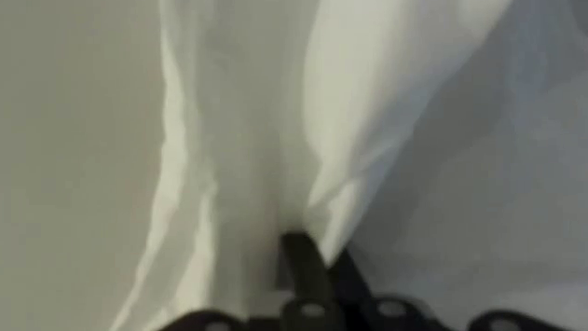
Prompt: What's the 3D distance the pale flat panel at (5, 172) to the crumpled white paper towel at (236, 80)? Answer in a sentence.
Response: The 3D distance between the pale flat panel at (5, 172) and the crumpled white paper towel at (236, 80) comes to 6.1 cm.

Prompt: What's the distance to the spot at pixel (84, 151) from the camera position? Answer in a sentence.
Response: The camera is separated from the spot at pixel (84, 151) by 16.3 cm.

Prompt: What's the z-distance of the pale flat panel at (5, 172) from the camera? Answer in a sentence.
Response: Seen from the camera, the pale flat panel at (5, 172) lies at a depth of 15.9 cm.

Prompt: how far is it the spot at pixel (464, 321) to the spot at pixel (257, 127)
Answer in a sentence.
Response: The spot at pixel (464, 321) and the spot at pixel (257, 127) sit about 7.7 cm from each other.

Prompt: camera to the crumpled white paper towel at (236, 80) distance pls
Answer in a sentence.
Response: In this image, the depth of the crumpled white paper towel at (236, 80) is roughly 16.5 cm.

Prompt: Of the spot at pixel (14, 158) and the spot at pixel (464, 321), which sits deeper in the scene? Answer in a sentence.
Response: Of the spot at pixel (14, 158) and the spot at pixel (464, 321), the more distant from the viewpoint is the spot at pixel (464, 321).

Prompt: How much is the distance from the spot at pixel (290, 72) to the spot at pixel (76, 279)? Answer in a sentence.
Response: The straight-line distance between the spot at pixel (290, 72) and the spot at pixel (76, 279) is 7.4 cm.

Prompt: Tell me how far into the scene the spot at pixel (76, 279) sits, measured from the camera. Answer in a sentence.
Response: From the look of it, the spot at pixel (76, 279) is 16.7 cm from the camera.

